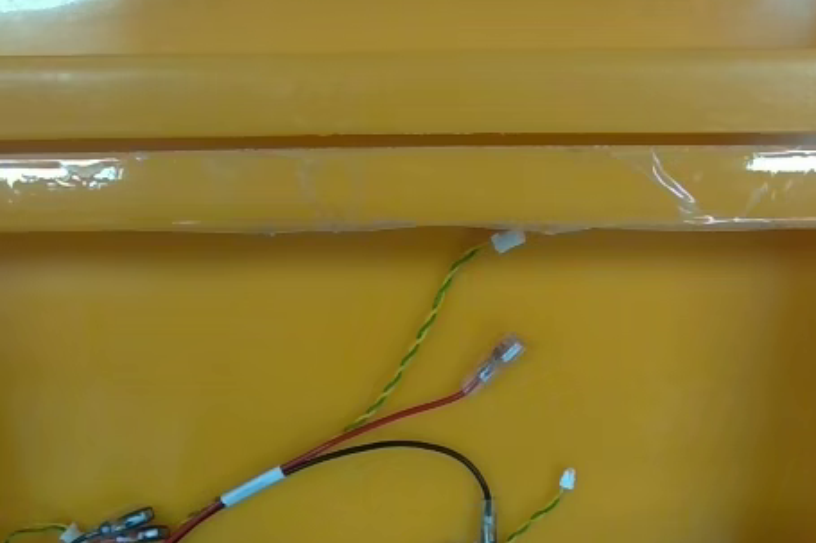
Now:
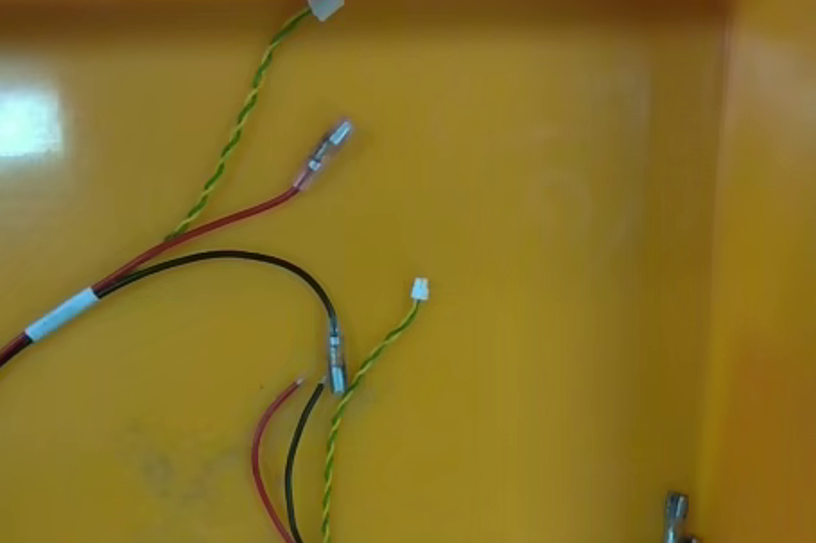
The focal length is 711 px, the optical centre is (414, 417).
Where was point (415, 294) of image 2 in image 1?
[562, 483]
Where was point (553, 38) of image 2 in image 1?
[711, 269]
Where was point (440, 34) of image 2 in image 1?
[607, 265]
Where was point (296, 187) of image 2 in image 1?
[465, 392]
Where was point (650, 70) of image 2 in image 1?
[799, 298]
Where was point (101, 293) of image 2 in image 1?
[287, 471]
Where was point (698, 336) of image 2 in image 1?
[815, 524]
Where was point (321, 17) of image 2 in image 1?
[501, 250]
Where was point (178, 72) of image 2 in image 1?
[367, 291]
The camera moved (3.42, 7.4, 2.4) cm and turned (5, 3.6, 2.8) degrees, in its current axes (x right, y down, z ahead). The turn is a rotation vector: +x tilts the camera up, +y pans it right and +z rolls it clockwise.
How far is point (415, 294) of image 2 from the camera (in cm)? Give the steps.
Same point in image 1: (562, 483)
Lens distortion: small
Corrected for the turn = (562, 483) rotated by (-5, -3.6, -2.8) degrees = (522, 539)
Shift in y = 539 - 294 = 245 px
Pixels from centre = 539 - 417 = 122 px
Depth = (focal length * move down - pixels from centre * move ahead) / shift = (711 * 7.4 - 122 * 2.4) / 245 = (5261.4 - 292.8) / 245 = 4968.6 / 245 = 20.3 cm
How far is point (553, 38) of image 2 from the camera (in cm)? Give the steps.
Same point in image 1: (711, 269)
Lens distortion: small
Corrected for the turn = (711, 269) rotated by (-5, -3.6, -2.8) degrees = (650, 323)
Shift in y = 323 - 38 = 285 px
Pixels from centre = 323 - 417 = -94 px
Depth = (focal length * move down - pixels from centre * move ahead) / shift = (711 * 7.4 - (-94) * 2.4) / 285 = (5261.4 - (-225.6)) / 285 = 5487 / 285 = 19.3 cm
